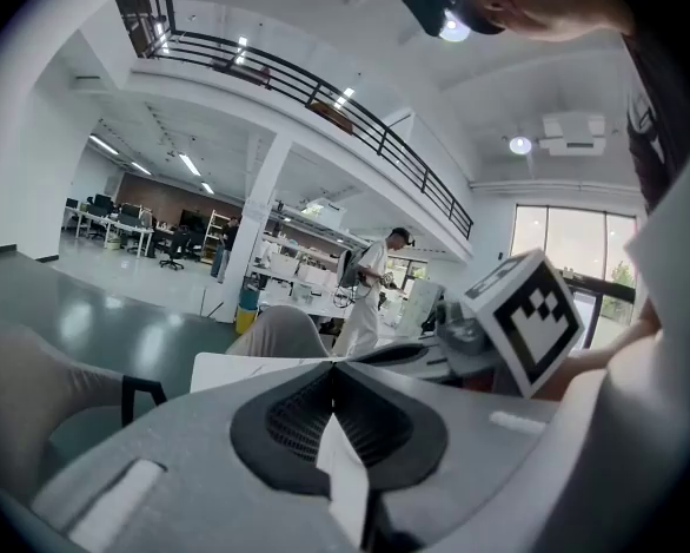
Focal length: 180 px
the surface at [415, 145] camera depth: 10.5 ft.
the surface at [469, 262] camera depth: 14.8 ft.
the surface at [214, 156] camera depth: 9.1 ft.
